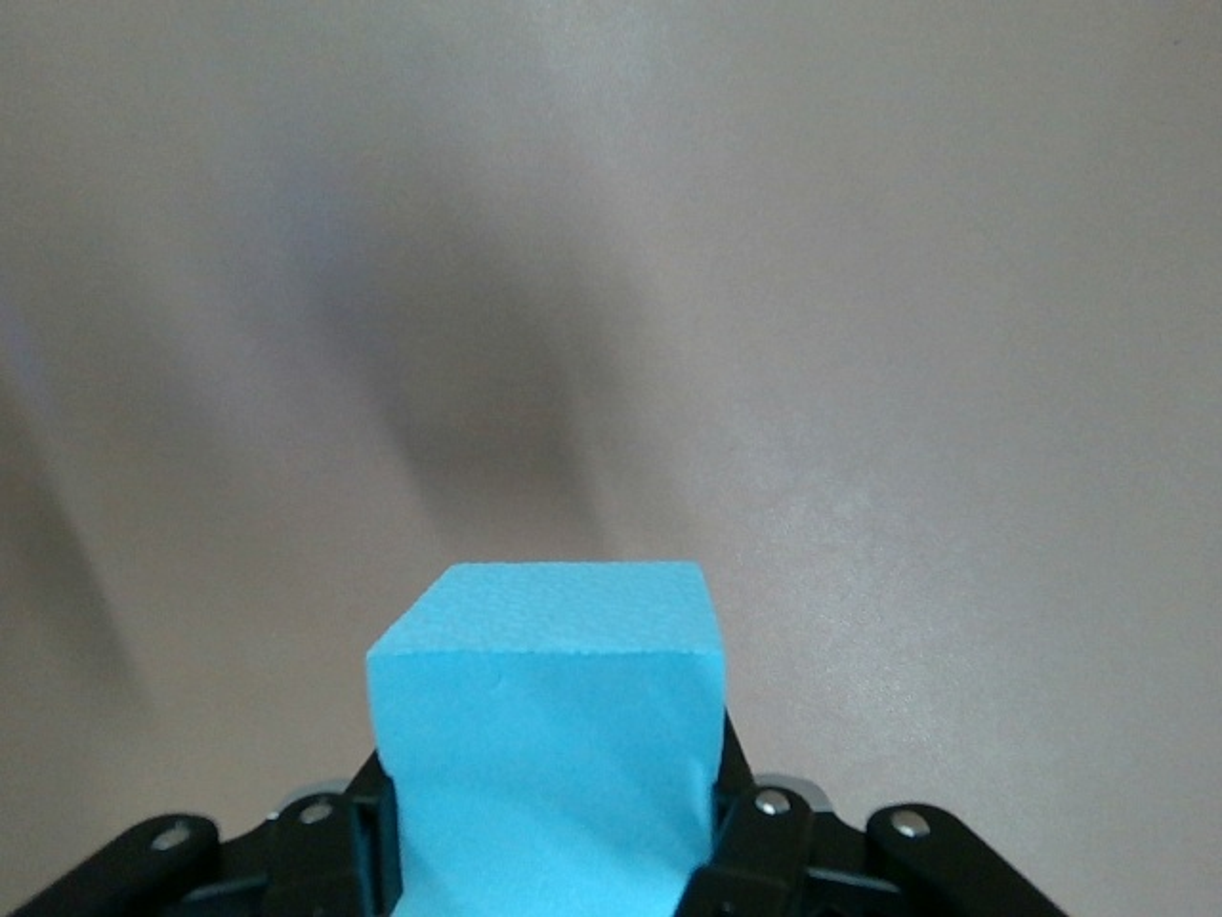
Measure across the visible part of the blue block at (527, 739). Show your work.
Physical size ≈ 5.5 cm
Edges: (377, 739), (720, 739)
Size in pixels = 720 - 377 = 343 px
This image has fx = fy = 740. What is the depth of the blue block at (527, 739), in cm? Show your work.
Distance from the camera = focal length · physical size / size in pixels = 740 · 5.5 / 343 = 11.9 cm
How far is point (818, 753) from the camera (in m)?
0.310
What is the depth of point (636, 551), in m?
0.309
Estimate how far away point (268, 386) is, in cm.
31.5
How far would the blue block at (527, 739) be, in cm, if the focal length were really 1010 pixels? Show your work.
Distance from the camera = focal length · physical size / size in pixels = 1010 · 5.5 / 343 = 16.2 cm
